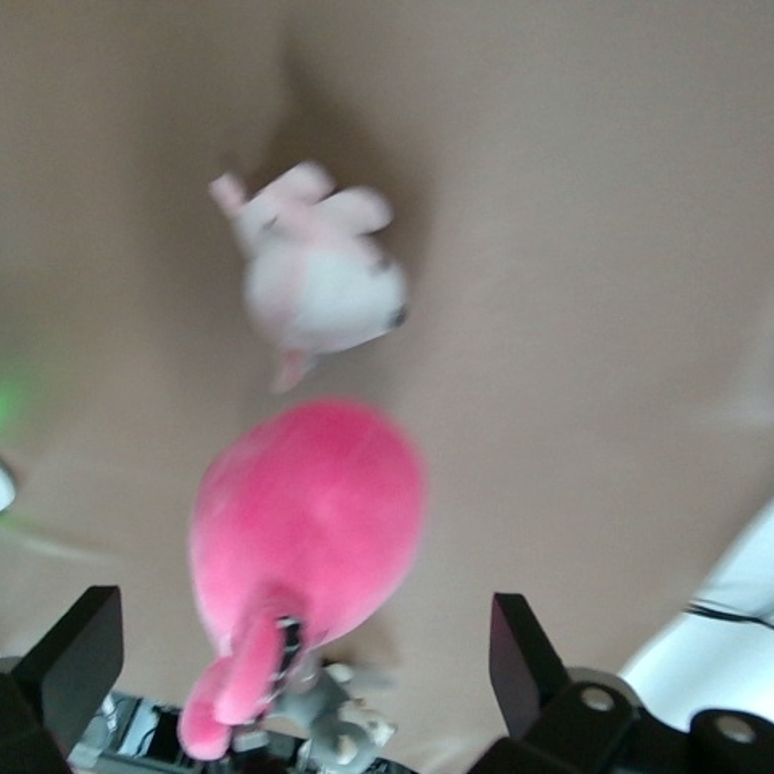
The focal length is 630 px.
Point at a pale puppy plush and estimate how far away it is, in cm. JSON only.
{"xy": [326, 291], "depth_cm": 47.6}
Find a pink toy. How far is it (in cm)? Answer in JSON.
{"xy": [312, 503], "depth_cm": 37.4}
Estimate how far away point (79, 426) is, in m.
0.810
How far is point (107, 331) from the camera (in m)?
0.695
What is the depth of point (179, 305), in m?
0.653
